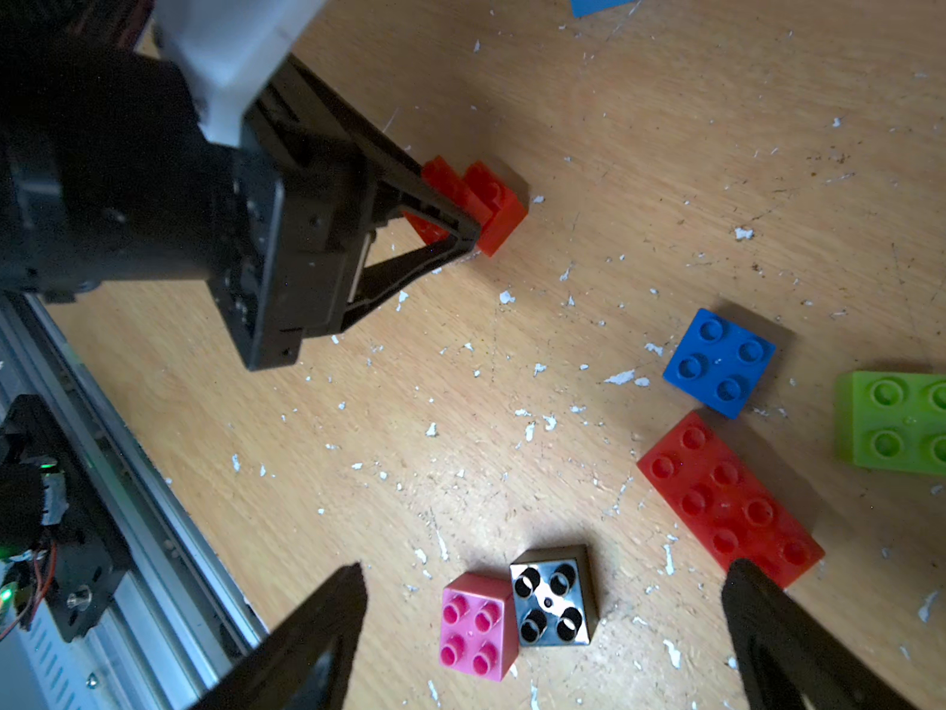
Nudge the red oblong brick at pixel column 729, row 496 a little rightward in the picture: are the green brick at pixel column 906, row 422 and the red oblong brick at pixel column 729, row 496 then further apart or closer together?
Closer together
Scanning the image from left to right, is the green brick at pixel column 906, row 422 passed before the black brick at pixel column 553, row 602?
No
If a hook dragged the red oblong brick at pixel column 729, row 496 horizontally until it lined up with the picture's centre, would it move left or right?
Left
If you convert top-origin pixel y to y-up coordinates using y' = height - y, which has the larger y', the black brick at pixel column 553, row 602 or the green brick at pixel column 906, row 422?
The green brick
If the image is covered over from the bottom upward, is the black brick at pixel column 553, row 602 hidden before the green brick at pixel column 906, row 422?
Yes
